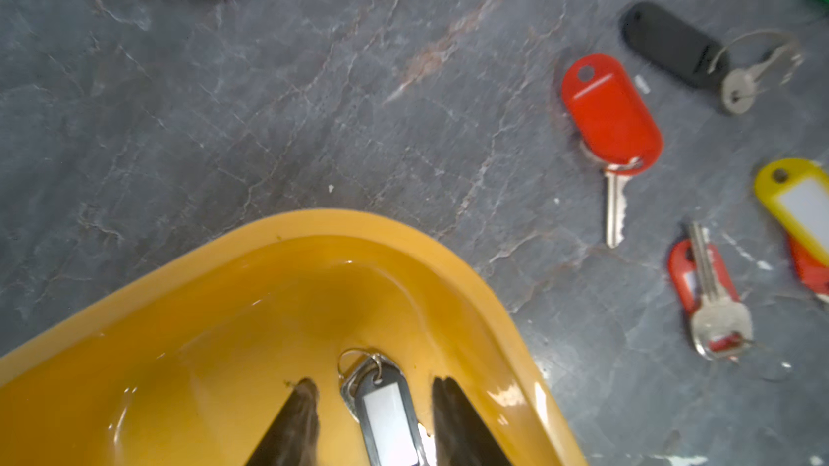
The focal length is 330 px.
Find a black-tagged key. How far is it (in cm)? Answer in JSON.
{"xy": [660, 36], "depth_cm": 14.5}
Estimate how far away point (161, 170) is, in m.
0.141
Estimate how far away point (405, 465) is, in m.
0.128
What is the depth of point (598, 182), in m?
0.144
